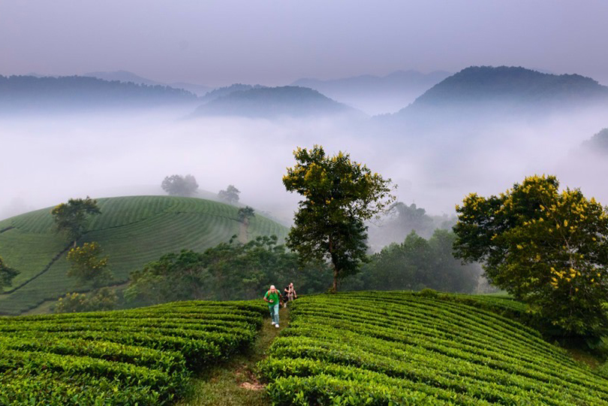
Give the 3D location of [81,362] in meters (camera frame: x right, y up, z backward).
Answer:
(-6.40, -4.57, -7.84)

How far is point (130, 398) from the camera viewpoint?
22.0 feet

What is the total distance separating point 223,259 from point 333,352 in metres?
52.2

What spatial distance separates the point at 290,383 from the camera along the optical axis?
7.30 meters

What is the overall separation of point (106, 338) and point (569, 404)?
1655 cm

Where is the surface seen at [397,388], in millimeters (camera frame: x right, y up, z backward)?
(2532, -5013, -7379)

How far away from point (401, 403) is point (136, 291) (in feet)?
195

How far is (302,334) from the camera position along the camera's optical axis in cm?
1262

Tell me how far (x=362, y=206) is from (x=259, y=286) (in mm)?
40664

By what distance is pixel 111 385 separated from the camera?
22.7ft

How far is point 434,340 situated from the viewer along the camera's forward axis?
14203mm

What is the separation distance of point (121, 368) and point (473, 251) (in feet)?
126

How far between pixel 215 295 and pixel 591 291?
189 ft

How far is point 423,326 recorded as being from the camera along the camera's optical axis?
16734 mm

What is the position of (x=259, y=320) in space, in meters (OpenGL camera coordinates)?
(-2.54, -6.69, -15.51)

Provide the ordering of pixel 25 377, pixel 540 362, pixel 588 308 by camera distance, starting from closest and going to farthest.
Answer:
pixel 25 377, pixel 540 362, pixel 588 308

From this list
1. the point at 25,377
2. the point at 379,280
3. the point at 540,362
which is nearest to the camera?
the point at 25,377

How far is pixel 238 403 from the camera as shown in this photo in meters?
8.14

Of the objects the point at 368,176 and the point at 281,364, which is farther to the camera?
the point at 368,176

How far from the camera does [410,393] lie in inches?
285

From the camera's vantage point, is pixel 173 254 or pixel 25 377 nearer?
pixel 25 377

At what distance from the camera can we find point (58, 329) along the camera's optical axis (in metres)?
12.3

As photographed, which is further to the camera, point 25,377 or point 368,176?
point 368,176
